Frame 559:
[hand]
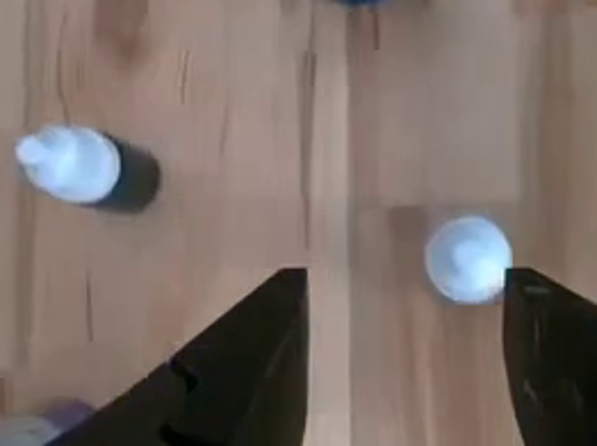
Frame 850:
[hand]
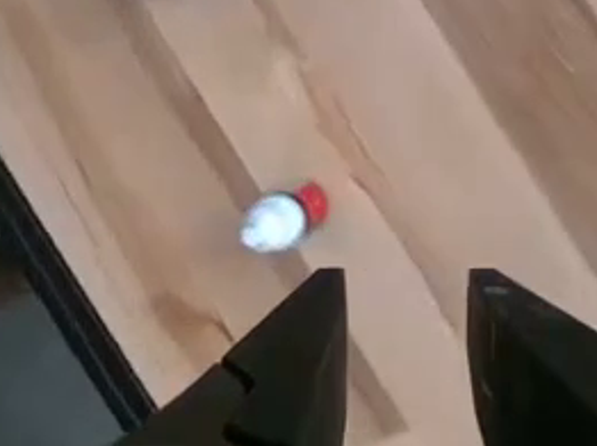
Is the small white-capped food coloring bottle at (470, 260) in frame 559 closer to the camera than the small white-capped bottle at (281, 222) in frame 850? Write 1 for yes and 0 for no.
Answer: 1
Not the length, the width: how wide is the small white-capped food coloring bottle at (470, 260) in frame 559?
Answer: about 1.8 cm
